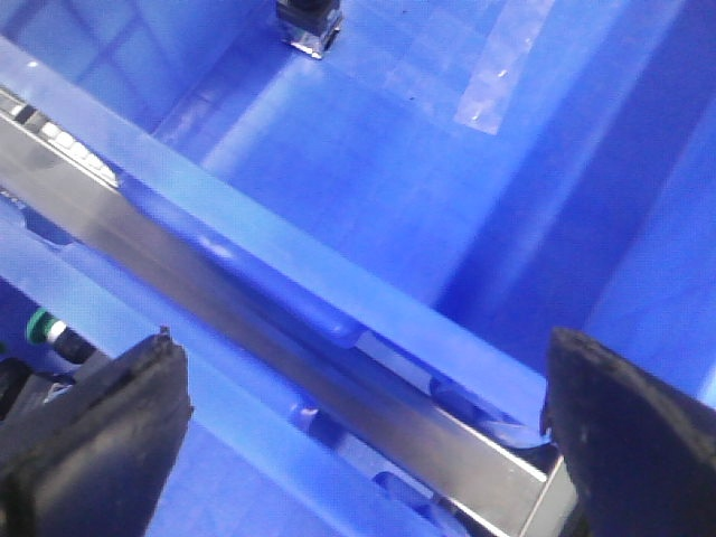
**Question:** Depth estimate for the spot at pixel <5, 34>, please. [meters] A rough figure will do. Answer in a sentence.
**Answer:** The spot at pixel <5, 34> appears at a camera distance of 0.24 meters.

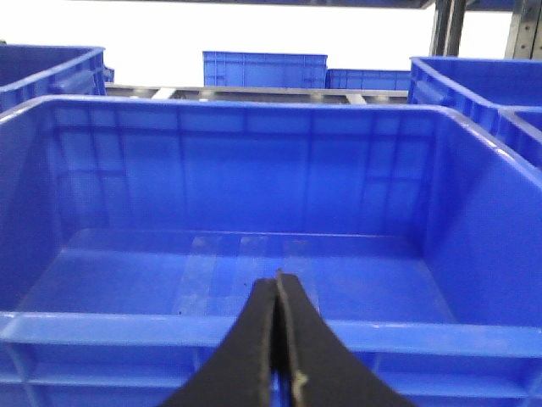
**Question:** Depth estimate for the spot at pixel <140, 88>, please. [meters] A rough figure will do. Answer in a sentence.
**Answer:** The spot at pixel <140, 88> appears at a camera distance of 0.96 meters.

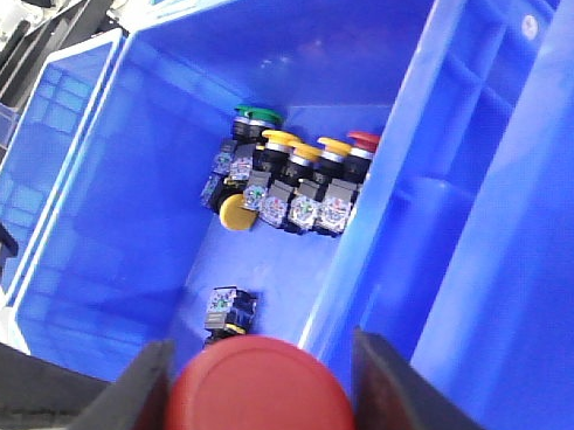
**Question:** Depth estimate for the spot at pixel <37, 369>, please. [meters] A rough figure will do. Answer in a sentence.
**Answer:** The spot at pixel <37, 369> appears at a camera distance of 0.16 meters.

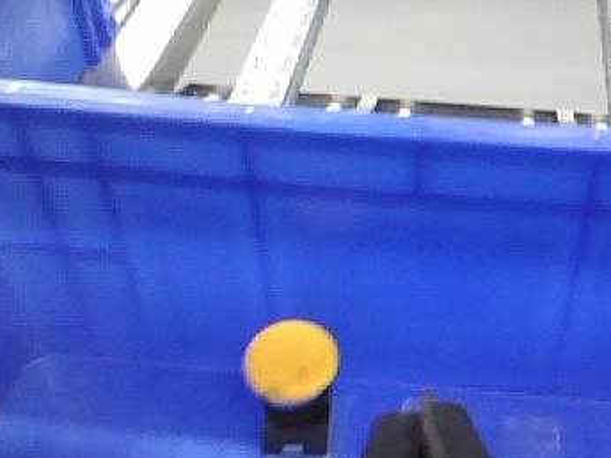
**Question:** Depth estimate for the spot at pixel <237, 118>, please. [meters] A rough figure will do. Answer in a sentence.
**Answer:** The spot at pixel <237, 118> appears at a camera distance of 0.34 meters.

